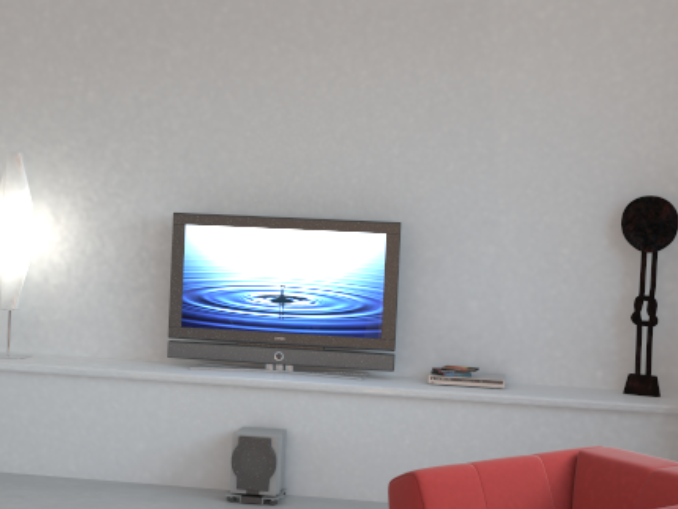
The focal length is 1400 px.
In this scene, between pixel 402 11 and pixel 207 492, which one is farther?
pixel 402 11

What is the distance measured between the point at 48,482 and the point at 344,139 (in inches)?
105

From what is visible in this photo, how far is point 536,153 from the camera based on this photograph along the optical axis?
828 centimetres

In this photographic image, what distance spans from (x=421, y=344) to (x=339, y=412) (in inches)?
31.7

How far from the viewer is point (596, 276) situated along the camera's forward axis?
8.25 metres

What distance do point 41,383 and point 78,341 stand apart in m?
0.63

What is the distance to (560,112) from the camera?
8.26 meters

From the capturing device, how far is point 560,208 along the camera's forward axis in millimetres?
8270

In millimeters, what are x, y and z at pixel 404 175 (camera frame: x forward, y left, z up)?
(8384, -388, 470)

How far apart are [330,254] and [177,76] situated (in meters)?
1.48

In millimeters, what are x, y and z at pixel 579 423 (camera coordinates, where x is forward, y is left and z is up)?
(7680, -1306, -920)

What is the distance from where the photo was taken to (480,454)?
7.75 meters

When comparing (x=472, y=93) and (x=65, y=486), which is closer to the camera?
(x=65, y=486)

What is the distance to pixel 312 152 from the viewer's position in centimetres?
844

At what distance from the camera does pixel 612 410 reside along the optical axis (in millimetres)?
7618

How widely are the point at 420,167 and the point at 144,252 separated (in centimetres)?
177

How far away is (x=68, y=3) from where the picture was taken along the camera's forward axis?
862 cm

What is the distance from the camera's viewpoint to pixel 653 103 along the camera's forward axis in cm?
819

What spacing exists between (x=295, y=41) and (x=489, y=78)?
1.18m

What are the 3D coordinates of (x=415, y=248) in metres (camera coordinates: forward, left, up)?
(8.38, -0.45, 0.04)

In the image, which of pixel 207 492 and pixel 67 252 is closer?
pixel 207 492
